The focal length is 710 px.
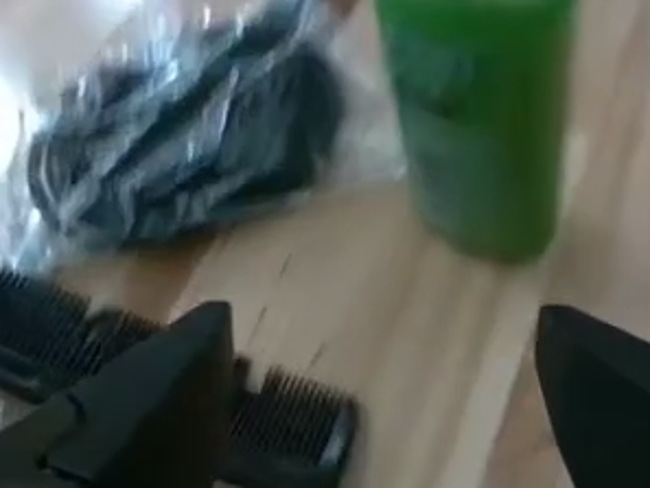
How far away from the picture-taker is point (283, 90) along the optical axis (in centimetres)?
20.1

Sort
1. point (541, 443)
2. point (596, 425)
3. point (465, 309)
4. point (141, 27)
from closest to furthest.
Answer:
point (596, 425)
point (541, 443)
point (465, 309)
point (141, 27)

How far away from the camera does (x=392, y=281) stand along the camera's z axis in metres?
0.182

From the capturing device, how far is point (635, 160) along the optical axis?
7.36 inches

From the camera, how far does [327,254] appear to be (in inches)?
7.52

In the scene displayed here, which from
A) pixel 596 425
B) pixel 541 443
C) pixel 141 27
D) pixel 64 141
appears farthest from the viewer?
pixel 141 27

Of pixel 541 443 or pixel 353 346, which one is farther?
pixel 353 346

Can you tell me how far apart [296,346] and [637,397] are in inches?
4.35

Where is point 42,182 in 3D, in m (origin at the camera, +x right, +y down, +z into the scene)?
(-0.079, -0.017, 0.196)

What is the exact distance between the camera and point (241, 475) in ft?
0.514

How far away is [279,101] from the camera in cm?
20.0

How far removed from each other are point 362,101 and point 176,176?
0.209ft

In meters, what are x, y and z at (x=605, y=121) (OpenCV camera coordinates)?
(0.077, -0.034, 0.196)

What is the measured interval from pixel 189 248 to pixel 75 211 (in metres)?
0.033

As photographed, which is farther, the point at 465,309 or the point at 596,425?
the point at 465,309

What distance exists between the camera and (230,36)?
0.208 metres

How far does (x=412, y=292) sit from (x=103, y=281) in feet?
0.286

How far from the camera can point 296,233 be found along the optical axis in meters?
0.197

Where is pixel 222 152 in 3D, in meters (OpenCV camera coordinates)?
(-0.028, -0.025, 0.195)

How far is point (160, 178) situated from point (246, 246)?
0.030m

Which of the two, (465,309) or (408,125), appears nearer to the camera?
(408,125)

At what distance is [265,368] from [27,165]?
0.092m

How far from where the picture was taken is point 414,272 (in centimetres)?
18.3
